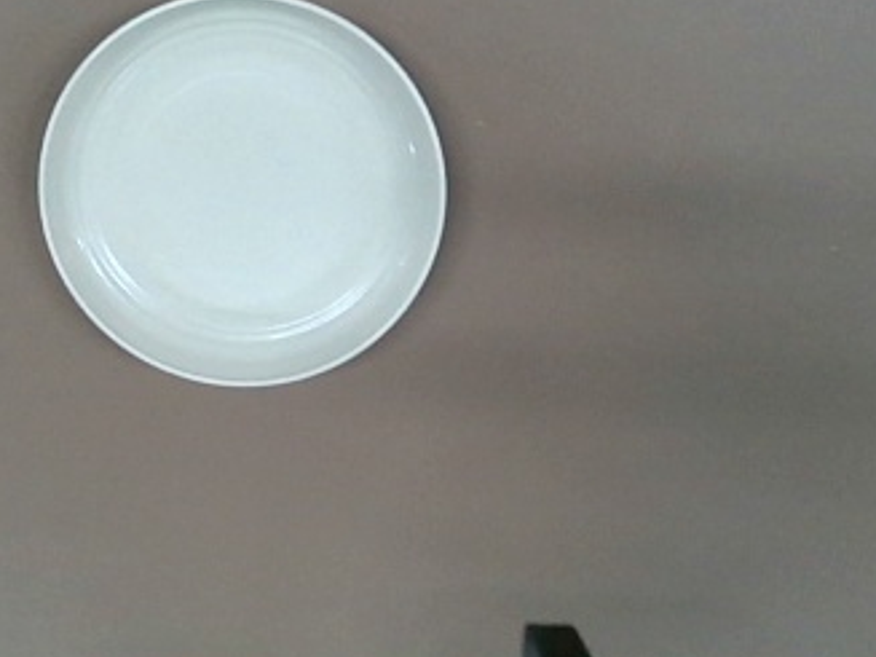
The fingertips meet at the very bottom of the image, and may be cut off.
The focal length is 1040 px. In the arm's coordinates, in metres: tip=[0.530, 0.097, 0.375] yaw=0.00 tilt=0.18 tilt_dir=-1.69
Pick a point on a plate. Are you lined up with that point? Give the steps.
Plate: pixel (239, 159)
Spot straight below the gripper: (281, 169)
Offset right in the picture ≈ -0.021 m
Offset up in the picture ≈ 0.006 m
Picture right, in the arm's axes = (cos(yaw), sin(yaw)) = (cos(0.00), sin(0.00)) = (1.000, 0.000)
Picture up, in the arm's axes = (-sin(yaw), cos(yaw)) = (0.000, 1.000)
Move = offset right × picture right + offset up × picture up = -0.021 × (1.000, 0.000) + 0.006 × (0.000, 1.000) = (-0.021, 0.006) m
New position = tip + move = (0.530, 0.097) + (-0.021, 0.006) = (0.509, 0.103) m
Length of the move = √((-0.021)² + 0.006²) = 0.022 m
Lined up (within 0.02 m)? 0.022 ≥ 0.02, so no
